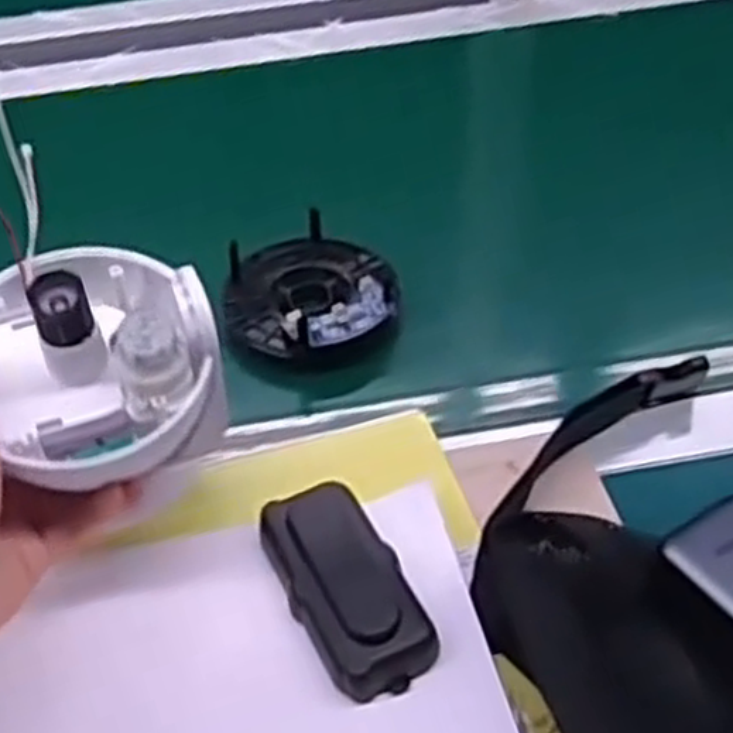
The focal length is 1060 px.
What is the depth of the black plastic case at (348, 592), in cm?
48.6
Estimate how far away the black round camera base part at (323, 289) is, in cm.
62.1
